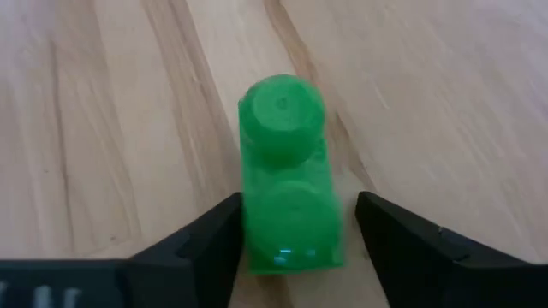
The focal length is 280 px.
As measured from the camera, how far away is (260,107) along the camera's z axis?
7.3 cm

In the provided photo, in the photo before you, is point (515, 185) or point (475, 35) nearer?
point (515, 185)

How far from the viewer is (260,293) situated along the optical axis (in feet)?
0.320

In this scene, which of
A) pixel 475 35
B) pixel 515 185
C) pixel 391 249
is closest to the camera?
pixel 391 249

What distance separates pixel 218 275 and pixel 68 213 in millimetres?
75

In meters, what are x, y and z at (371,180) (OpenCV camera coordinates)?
(0.038, 0.010, 0.110)

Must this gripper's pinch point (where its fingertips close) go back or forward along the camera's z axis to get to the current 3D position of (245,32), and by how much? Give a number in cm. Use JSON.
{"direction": "forward", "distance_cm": 2.5}

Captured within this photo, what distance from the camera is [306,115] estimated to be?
73 millimetres

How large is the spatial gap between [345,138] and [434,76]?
5.3 cm

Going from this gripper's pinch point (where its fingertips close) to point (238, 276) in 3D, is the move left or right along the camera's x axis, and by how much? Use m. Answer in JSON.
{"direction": "left", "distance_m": 0.024}

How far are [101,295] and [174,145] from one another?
0.085 metres

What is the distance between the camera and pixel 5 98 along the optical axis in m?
0.123

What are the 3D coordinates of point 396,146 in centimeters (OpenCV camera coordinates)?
(5.0, -0.4, 11.5)

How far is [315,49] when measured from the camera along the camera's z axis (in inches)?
5.14

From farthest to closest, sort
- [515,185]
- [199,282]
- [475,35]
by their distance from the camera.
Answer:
[475,35] → [515,185] → [199,282]

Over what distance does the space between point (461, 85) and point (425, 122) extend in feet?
0.089

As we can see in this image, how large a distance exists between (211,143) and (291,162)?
4.8 cm

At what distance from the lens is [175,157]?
11.4cm

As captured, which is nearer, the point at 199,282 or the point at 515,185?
the point at 199,282

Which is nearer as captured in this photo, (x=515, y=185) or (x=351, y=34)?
(x=515, y=185)

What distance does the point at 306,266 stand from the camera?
0.077m

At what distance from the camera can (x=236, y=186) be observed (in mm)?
110

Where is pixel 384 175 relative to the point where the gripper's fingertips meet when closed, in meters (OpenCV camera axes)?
(0.033, -0.011, 0.002)

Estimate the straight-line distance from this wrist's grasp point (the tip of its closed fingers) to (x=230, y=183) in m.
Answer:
0.029

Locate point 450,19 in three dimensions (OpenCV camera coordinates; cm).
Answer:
(8.7, -6.8, 13.6)

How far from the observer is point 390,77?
12.6 centimetres

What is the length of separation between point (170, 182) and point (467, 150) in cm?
12.2
